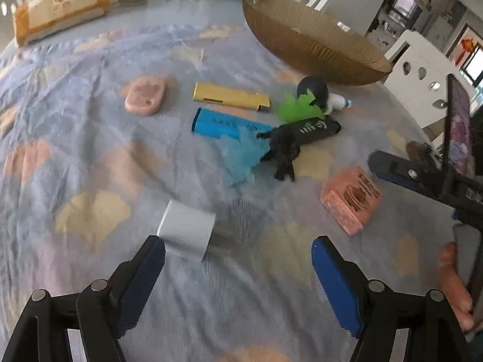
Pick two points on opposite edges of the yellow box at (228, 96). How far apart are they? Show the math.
Real span ≈ 8.1 cm
Edges: (193, 90), (272, 104)
Span in pixels = √((272 - 193)² + (104 - 90)²) = 80 px
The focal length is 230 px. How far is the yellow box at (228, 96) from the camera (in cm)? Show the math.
Distance from the camera = focal length · real span / span in pixels = 230 · 8.1 / 80 = 23.3 cm
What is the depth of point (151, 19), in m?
0.327
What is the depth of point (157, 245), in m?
0.101
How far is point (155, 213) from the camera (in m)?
0.149
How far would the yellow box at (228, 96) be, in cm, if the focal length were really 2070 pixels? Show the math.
Distance from the camera = focal length · real span / span in pixels = 2070 · 8.1 / 80 = 209.6 cm
